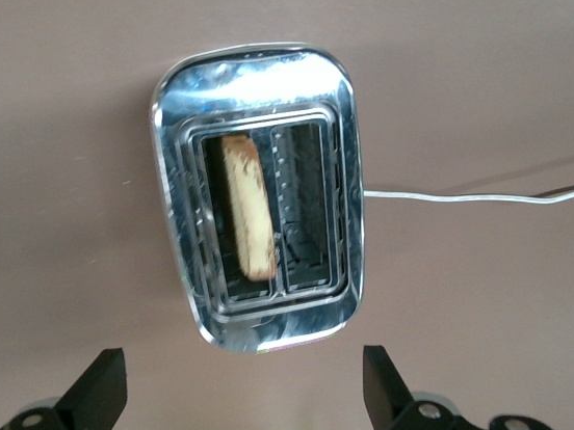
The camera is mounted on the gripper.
- range the bread located at column 249, row 206 to point column 98, row 191: 0.246 m
- depth separation point column 100, row 124 to point column 298, row 355: 0.144 m
- point column 467, row 70 camera range: 0.483 m
- distance point column 429, row 177 to point column 531, row 23: 0.213 m
